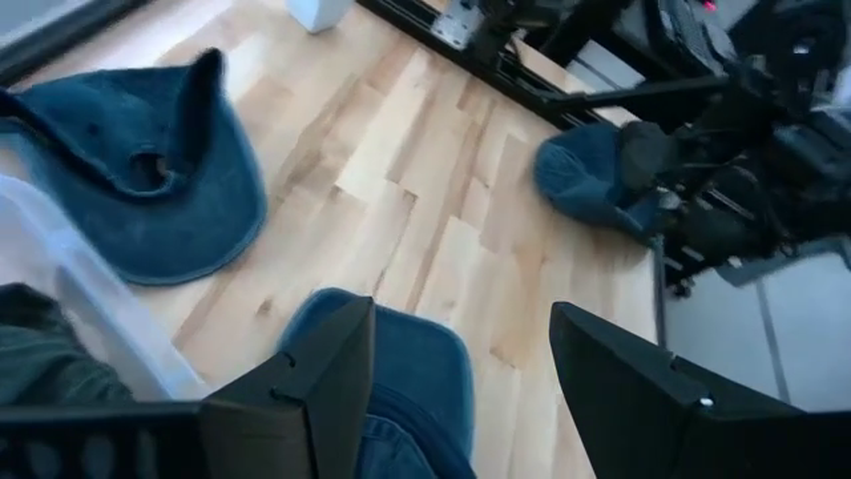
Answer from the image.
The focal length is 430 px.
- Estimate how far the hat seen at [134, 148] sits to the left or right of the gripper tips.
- Left by 10.1 in
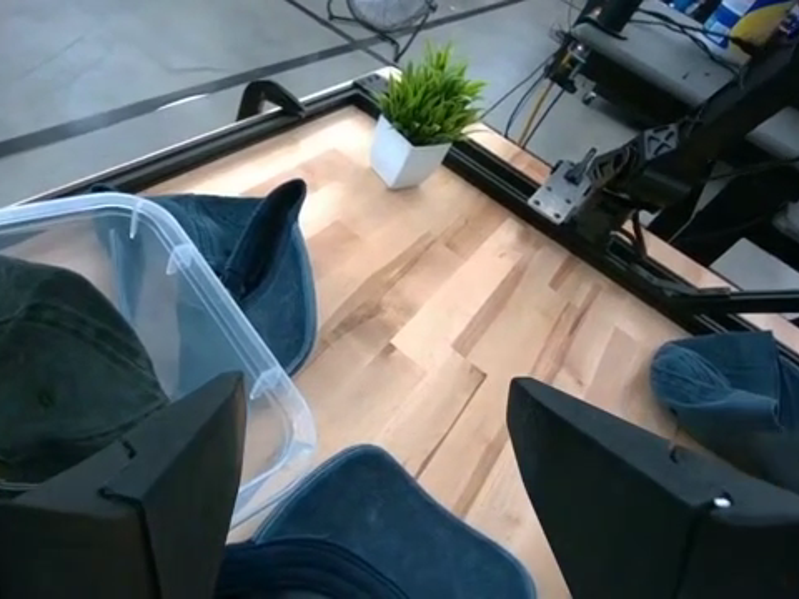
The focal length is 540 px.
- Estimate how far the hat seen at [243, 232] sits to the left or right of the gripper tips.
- Left by 3.5 in
